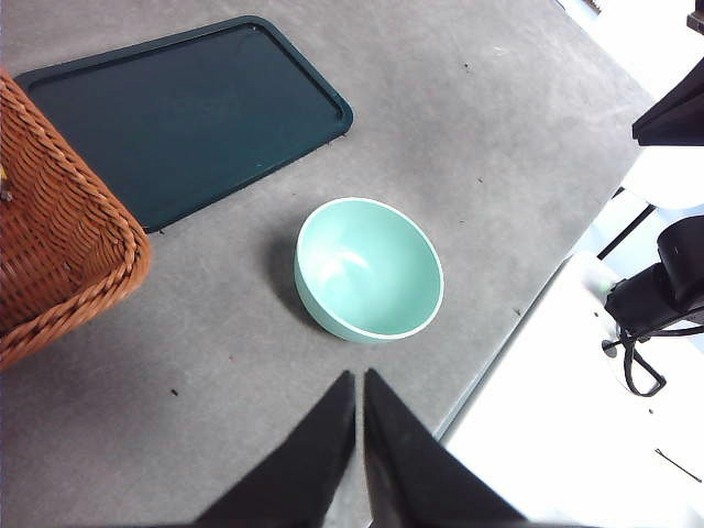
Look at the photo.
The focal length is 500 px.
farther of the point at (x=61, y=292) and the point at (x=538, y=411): point at (x=538, y=411)
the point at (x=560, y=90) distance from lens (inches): 29.3
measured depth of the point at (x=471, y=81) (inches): 25.9
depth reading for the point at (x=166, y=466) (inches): 12.2
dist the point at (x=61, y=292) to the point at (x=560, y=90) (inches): 27.7
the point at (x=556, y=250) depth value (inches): 22.2
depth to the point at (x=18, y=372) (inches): 11.9
